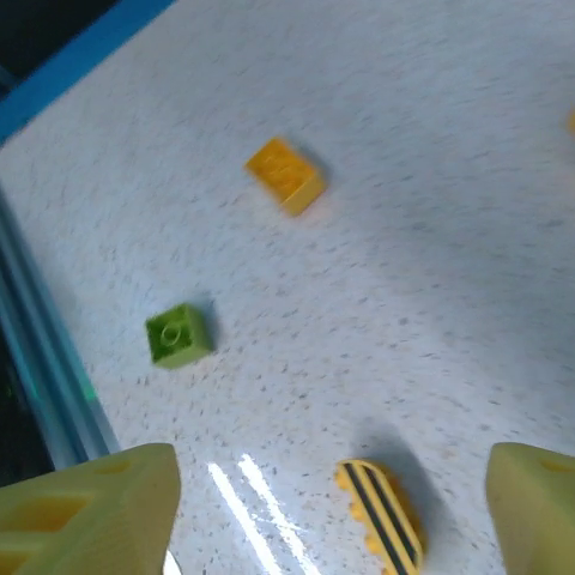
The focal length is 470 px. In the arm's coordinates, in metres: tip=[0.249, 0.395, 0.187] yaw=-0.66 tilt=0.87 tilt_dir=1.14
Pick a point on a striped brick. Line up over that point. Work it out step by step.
Striped brick: pixel (381, 516)
Where the gripper would land: (415, 472)
Error right in the image ~ -0.014 m
Error up in the image ~ -0.019 m
Image right, in the arm's axes = (cos(yaw), sin(yaw)) = (cos(-0.66), sin(-0.66)) = (0.790, -0.613)
Image up, in the arm's axes = (-sin(yaw), cos(yaw)) = (0.613, 0.790)
Move = error right * image right + error up * image up = -0.014 * (0.790, -0.613) + (-0.019) * (0.613, 0.790) = (-0.023, -0.006) m
Target = tip + move = (0.249, 0.395) + (-0.023, -0.006) = (0.226, 0.389) m
Distance to move = sqrt((-0.023)**2 + (-0.006)**2) = 0.024 m
Already lined up (within 0.02 m)? 0.024 >= 0.02, so no
